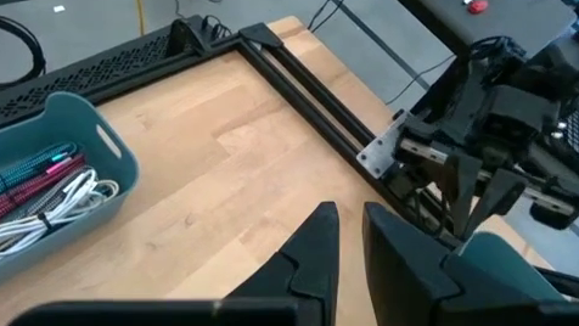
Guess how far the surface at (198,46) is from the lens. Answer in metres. Its depth is about 0.625 metres.
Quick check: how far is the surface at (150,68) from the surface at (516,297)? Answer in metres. ~0.590 metres
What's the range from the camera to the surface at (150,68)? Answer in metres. The depth is 0.576 metres.
